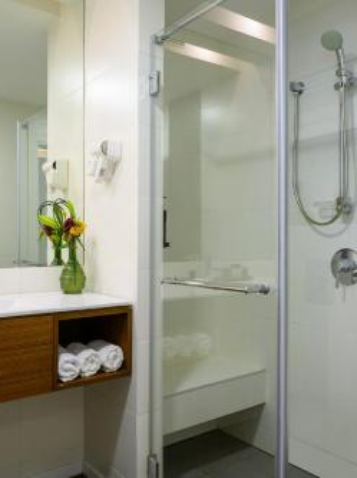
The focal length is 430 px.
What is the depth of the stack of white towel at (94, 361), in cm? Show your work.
Opposite edges: (57, 366), (123, 351)
Physical size ≈ 27.8 cm
Apparent size = √((123 − 57)² + (366 − 351)²) = 68 px
Depth = focal length × physical size / apparent size = 430 × 27.8 / 68 = 175.8 cm
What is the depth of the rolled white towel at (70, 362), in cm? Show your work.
Opposite edges: (64, 347), (63, 382)
Physical size ≈ 14.0 cm
Apparent size = √((64 − 63)² + (382 − 347)²) = 35 px
Depth = focal length × physical size / apparent size = 430 × 14.0 / 35 = 172.0 cm
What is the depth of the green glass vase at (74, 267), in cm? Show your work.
Opposite edges: (73, 246), (72, 294)
Physical size ≈ 22.8 cm
Apparent size = √((73 − 72)² + (294 − 246)²) = 48 px
Depth = focal length × physical size / apparent size = 430 × 22.8 / 48 = 204.2 cm
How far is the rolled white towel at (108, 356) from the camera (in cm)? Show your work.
Opposite edges: (88, 346), (120, 346)
Physical size ≈ 13.5 cm
Apparent size = 120 − 88 = 32 px
Depth = focal length × physical size / apparent size = 430 × 13.5 / 32 = 181.4 cm
